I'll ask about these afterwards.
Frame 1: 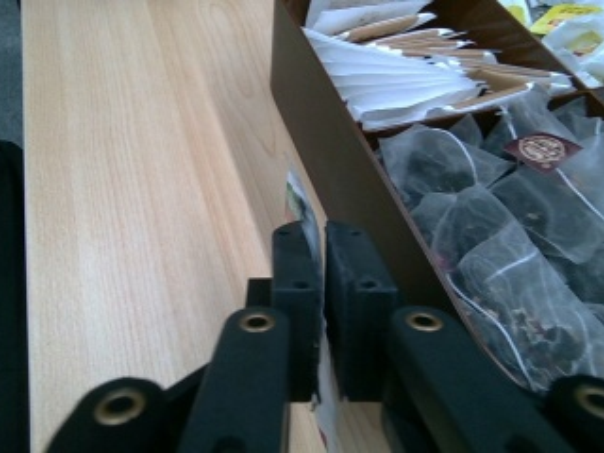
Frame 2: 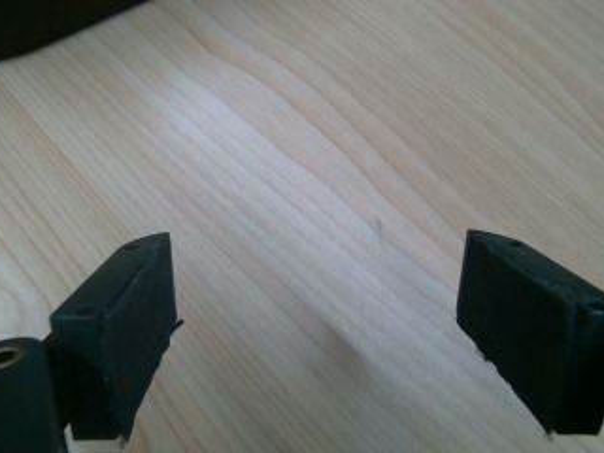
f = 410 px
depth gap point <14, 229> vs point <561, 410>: 5 centimeters.
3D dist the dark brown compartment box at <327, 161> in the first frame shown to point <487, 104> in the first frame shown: 7 centimeters.
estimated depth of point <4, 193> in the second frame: 12 centimeters.
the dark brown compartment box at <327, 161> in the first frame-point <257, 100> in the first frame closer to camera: The dark brown compartment box at <327, 161> in the first frame.
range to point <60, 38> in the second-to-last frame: 26 centimeters.
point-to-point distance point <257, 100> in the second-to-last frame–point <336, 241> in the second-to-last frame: 17 centimeters.
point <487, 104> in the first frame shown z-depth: 18 centimeters.
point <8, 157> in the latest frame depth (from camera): 13 centimeters.
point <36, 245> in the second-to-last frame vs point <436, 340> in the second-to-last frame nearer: Point <436, 340> in the second-to-last frame.
